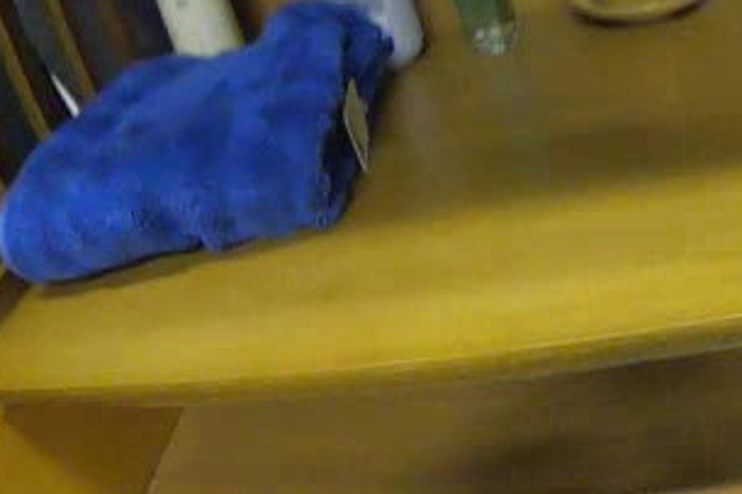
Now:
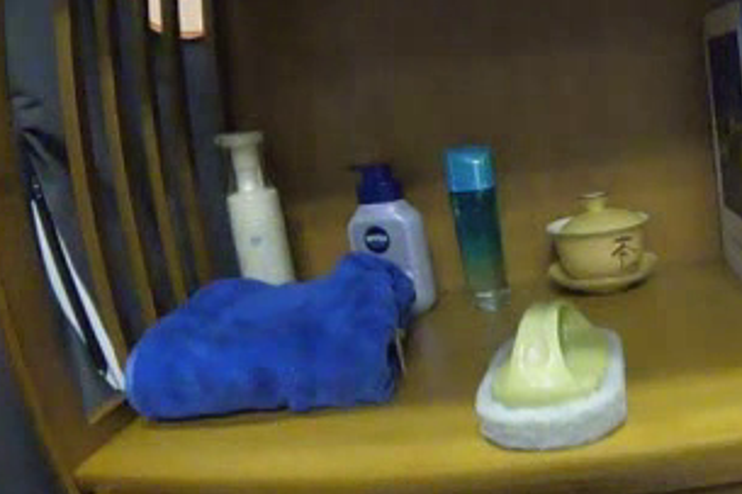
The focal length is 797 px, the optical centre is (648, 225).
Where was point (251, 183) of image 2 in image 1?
out of view
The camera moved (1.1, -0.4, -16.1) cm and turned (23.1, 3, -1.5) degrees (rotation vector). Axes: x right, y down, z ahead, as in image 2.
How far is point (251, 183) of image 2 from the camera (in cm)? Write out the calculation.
Same point in image 1: out of view, so can't triangulate
Estimated depth ≈ 58.2 cm
